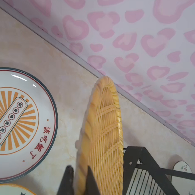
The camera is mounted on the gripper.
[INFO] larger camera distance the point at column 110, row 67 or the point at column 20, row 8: point at column 110, row 67
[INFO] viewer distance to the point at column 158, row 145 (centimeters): 59.0
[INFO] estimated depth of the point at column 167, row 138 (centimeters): 64.1
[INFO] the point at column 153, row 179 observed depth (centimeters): 52.5
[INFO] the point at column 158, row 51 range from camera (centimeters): 38.3
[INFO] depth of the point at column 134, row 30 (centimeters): 34.4
